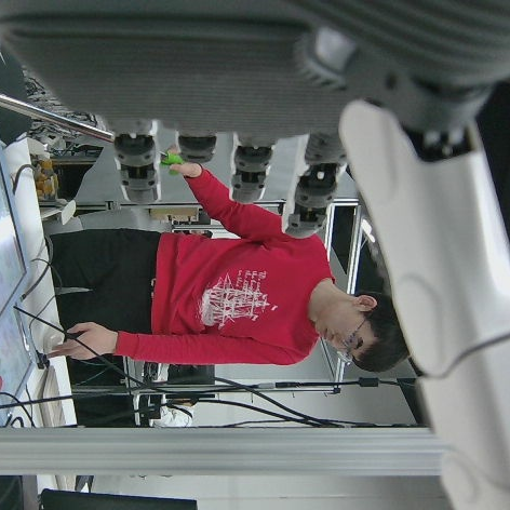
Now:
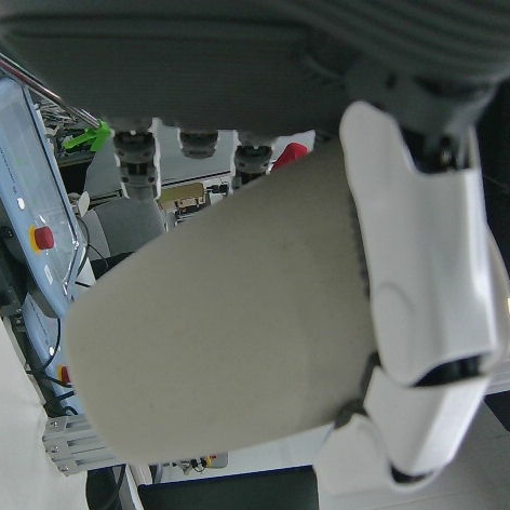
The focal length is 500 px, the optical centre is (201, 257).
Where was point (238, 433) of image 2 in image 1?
out of view
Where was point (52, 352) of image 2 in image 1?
out of view
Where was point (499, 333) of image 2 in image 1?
on the gripper
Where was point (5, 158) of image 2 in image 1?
out of view
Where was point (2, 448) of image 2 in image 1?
out of view
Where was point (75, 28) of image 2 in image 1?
on the gripper
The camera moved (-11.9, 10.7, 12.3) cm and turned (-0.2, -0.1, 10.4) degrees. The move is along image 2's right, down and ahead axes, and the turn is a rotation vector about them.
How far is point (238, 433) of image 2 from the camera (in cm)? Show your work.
Match in image 1: out of view, so can't triangulate
Depth ≈ 11.3 cm
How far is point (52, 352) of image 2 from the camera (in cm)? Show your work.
Match in image 1: out of view, so can't triangulate
Depth ≈ 76.9 cm
